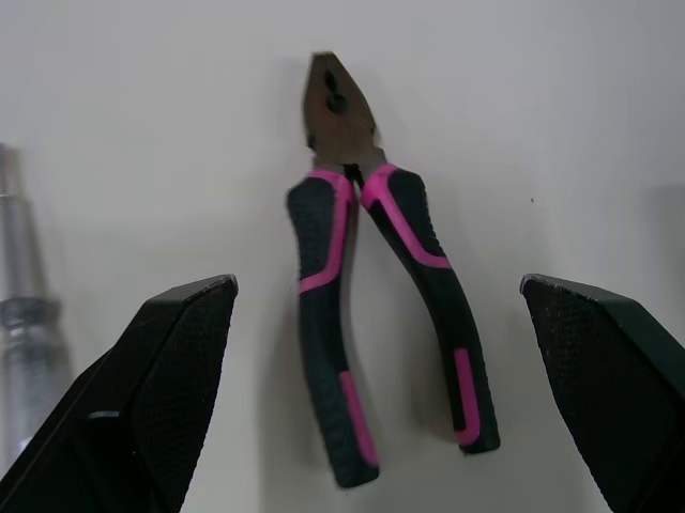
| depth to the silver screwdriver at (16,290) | 5.2 inches |
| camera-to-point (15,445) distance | 4.6 inches |
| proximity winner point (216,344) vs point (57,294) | point (216,344) |
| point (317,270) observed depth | 5.0 inches |
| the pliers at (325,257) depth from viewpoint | 5.0 inches |
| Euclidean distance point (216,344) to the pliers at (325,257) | 1.9 inches |
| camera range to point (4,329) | 4.9 inches |
